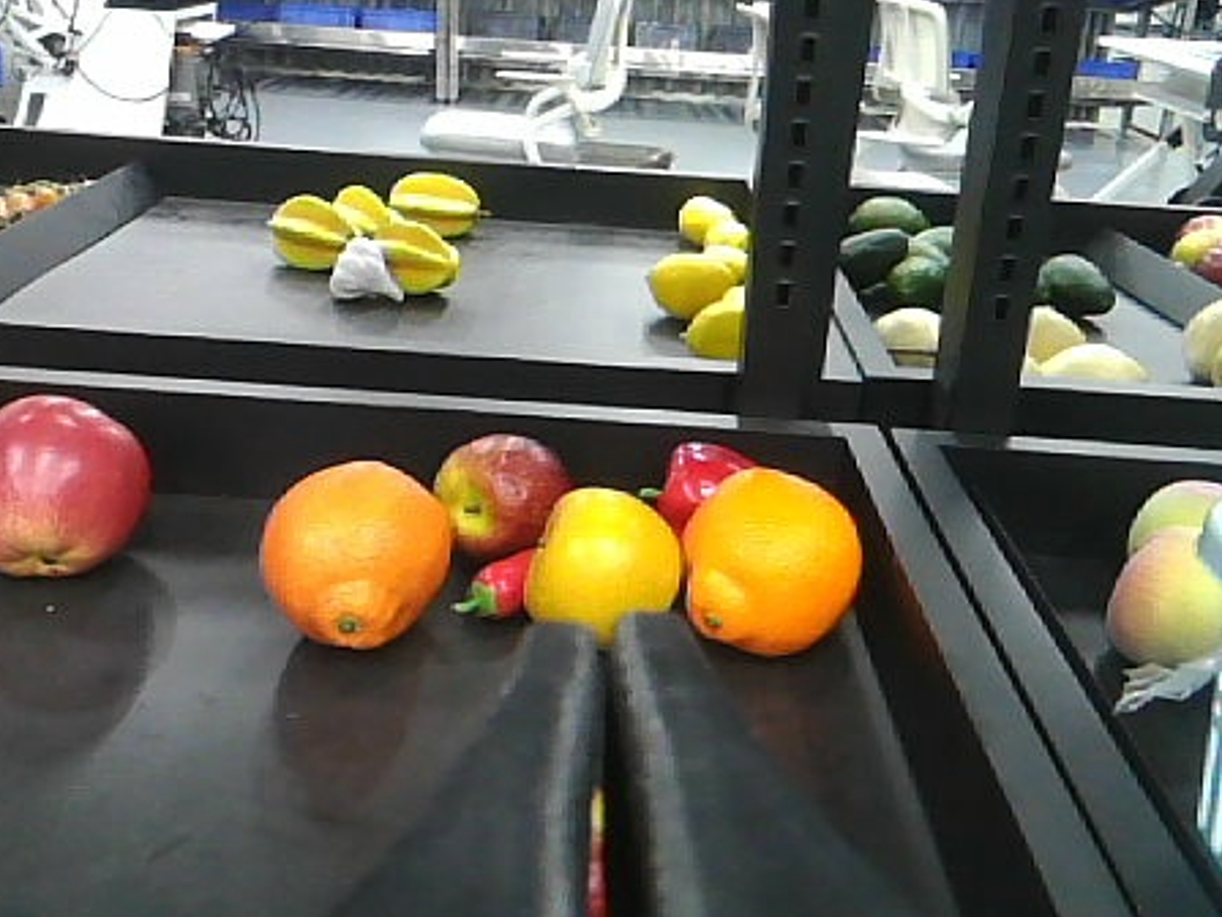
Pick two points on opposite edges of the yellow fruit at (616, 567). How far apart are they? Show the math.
Actual span ≈ 7.1 cm
Endpoints: (542, 542), (676, 588)
Apparent span = √((676 - 542)² + (588 - 542)²) = 142 px
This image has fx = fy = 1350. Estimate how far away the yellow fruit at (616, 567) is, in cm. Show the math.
Distance from the camera = focal length × actual span / apparent span = 1350 × 7.1 / 142 = 67.5 cm
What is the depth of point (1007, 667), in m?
0.592
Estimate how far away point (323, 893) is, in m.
0.515
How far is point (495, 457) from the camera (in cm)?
75.9
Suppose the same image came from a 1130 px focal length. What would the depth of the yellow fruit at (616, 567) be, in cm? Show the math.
Distance from the camera = focal length × actual span / apparent span = 1130 × 7.1 / 142 = 56.5 cm
